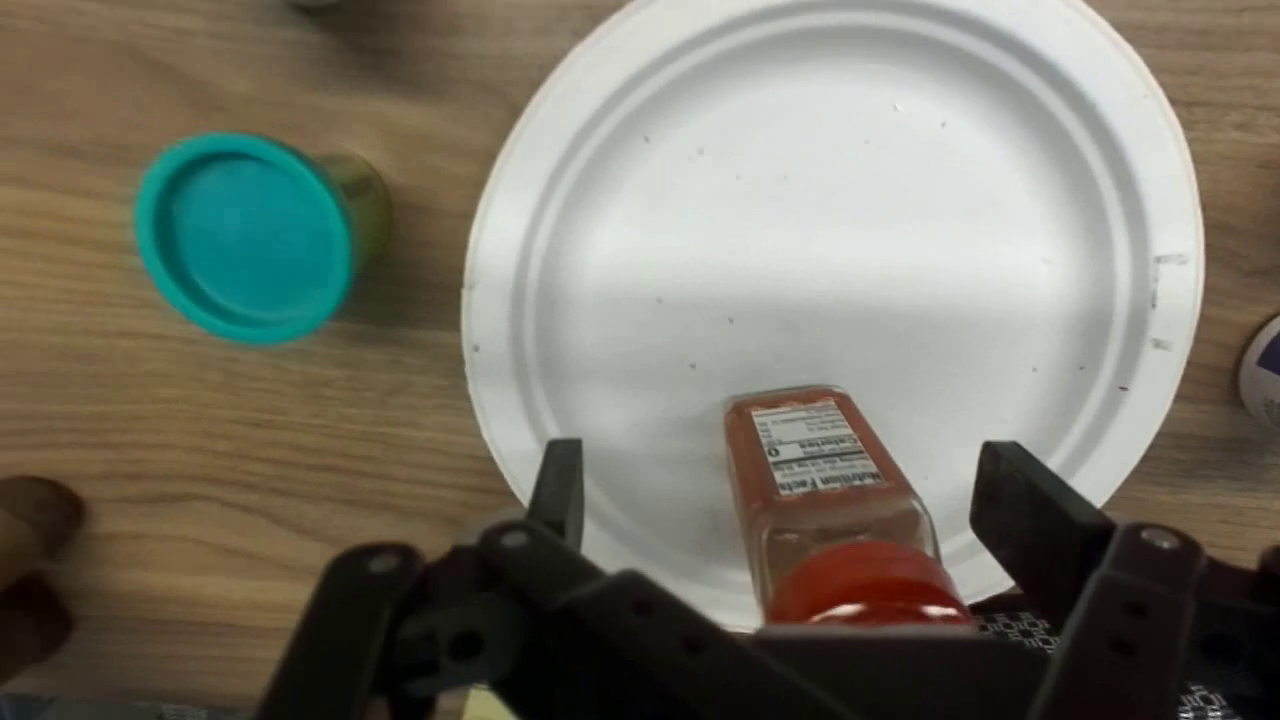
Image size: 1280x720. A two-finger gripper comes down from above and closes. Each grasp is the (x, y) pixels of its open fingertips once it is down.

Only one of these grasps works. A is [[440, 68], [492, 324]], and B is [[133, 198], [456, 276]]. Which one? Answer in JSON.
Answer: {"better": "B", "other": "misses"}

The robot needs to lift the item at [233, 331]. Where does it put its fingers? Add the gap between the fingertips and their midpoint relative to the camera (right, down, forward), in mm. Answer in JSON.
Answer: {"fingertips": [[228, 88], [361, 340]], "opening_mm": 74, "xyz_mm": [-95, -39, 203]}

